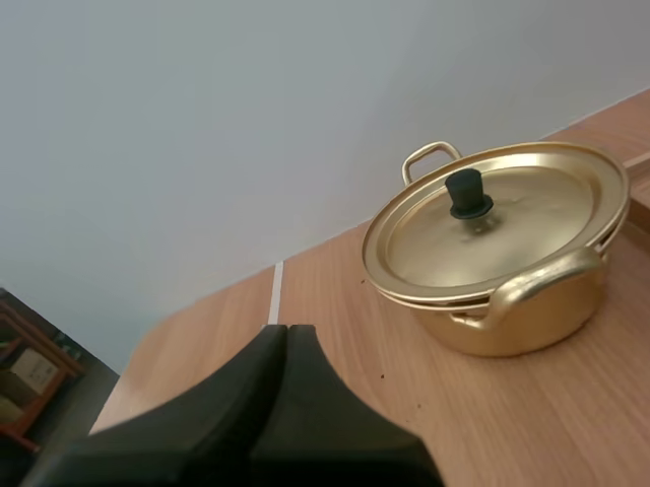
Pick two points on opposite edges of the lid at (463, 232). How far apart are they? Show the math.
Real size ≈ 16.4 cm
Edges: (369, 275), (616, 163)
Size in pixels = √((616 - 369)² + (275 - 163)²) = 271 px
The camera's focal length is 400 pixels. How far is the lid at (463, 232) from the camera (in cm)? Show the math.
Distance from the camera = focal length · real size / size in pixels = 400 · 16.4 / 271 = 24.2 cm
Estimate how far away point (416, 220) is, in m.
0.30
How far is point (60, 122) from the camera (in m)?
0.41
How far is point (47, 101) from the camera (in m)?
0.40
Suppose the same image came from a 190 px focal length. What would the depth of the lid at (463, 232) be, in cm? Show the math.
Distance from the camera = focal length · real size / size in pixels = 190 · 16.4 / 271 = 11.5 cm
